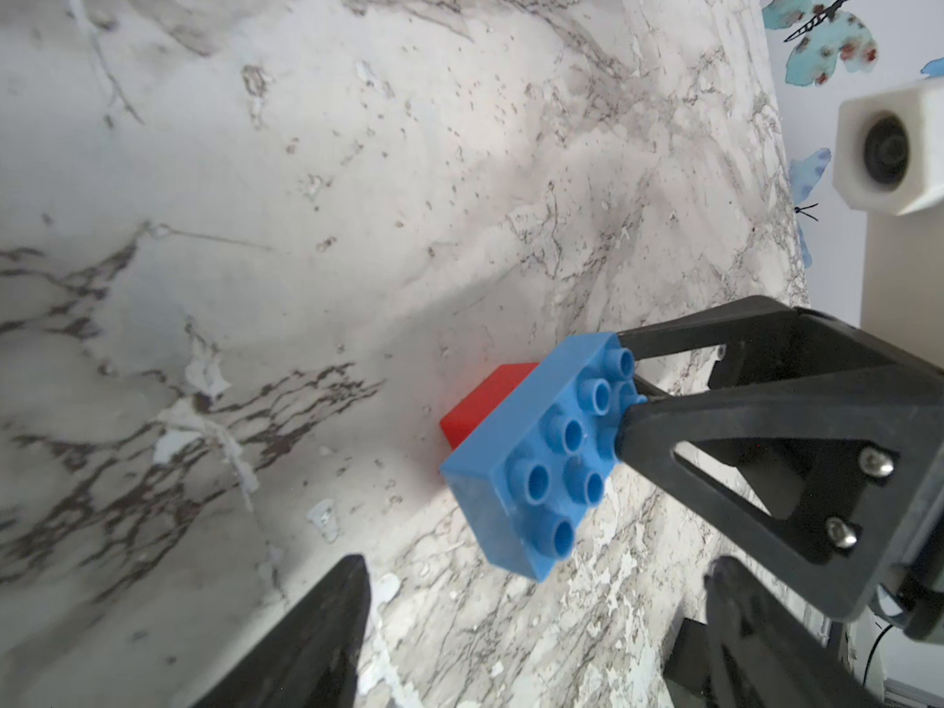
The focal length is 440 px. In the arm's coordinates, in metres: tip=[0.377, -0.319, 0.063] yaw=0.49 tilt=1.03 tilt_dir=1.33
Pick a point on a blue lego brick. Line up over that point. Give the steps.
Blue lego brick: pixel (542, 454)
Going straight down, the gripper lands at: (497, 561)
Offset right in the image ≈ 0.006 m
Offset up in the image ≈ 0.023 m
Image right, in the arm's axes = (cos(yaw), sin(yaw)) = (cos(0.49), sin(0.49)) = (0.882, 0.471)
Image up, in the arm's axes = (-sin(yaw), cos(yaw)) = (-0.471, 0.882)
Move = offset right · image right + offset up · image up = 0.006 · (0.882, 0.471) + 0.023 · (-0.471, 0.882) = (-0.006, 0.023) m
Goal = tip + move = (0.377, -0.319) + (-0.006, 0.023) = (0.371, -0.296) m
Distance to move = √((-0.006)² + 0.023²) = 0.024 m
Lined up to begin with (within 0.02 m)? 0.024 ≥ 0.02, so no
